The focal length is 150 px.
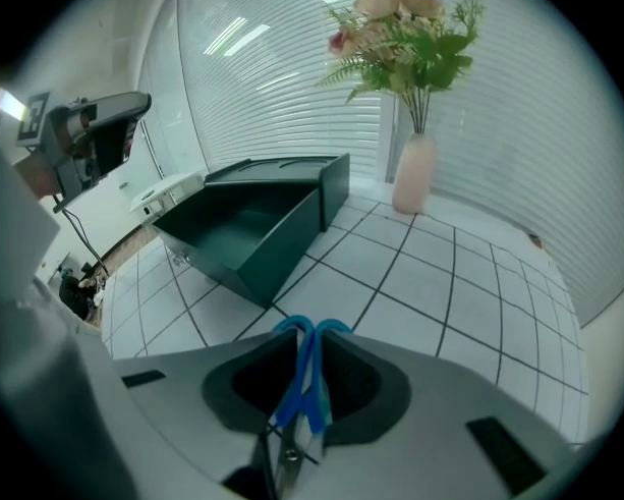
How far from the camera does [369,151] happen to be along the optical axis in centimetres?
36.7

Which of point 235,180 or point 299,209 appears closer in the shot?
point 299,209

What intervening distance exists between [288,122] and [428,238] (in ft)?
1.78

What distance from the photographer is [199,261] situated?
132 millimetres

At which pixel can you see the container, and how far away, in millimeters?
[254, 222], 242 millimeters

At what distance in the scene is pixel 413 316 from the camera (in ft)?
0.36

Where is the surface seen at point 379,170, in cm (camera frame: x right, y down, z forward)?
(17.8, -21.3, 36.4)

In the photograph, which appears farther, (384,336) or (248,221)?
(248,221)

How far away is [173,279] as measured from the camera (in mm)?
165

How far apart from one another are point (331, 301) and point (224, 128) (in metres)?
0.93

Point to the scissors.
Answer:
(302, 375)

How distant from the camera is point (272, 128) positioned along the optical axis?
1.569 ft

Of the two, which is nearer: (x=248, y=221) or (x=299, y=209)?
(x=299, y=209)

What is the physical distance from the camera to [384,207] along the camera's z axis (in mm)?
255

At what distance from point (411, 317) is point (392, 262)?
65mm

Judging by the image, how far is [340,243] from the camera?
0.19 meters

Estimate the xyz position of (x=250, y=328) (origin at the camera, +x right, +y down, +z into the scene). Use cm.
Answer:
(-5.2, 6.6, 11.6)

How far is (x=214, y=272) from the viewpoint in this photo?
12.9 cm
